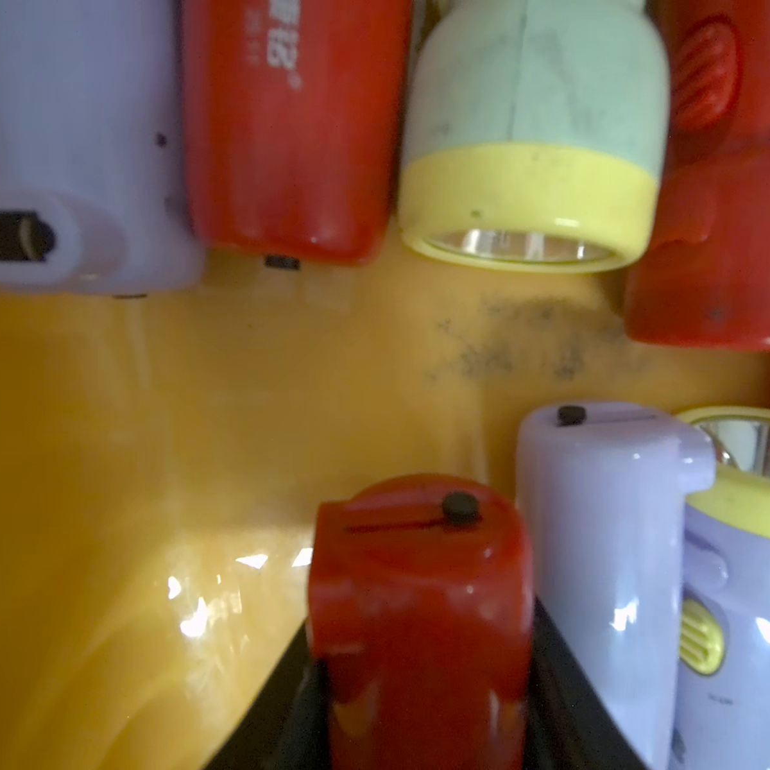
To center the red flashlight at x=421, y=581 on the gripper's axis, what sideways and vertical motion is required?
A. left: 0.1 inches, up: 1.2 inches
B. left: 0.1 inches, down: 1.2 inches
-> A. left: 0.1 inches, up: 1.2 inches
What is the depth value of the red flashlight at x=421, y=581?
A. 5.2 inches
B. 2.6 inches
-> B. 2.6 inches
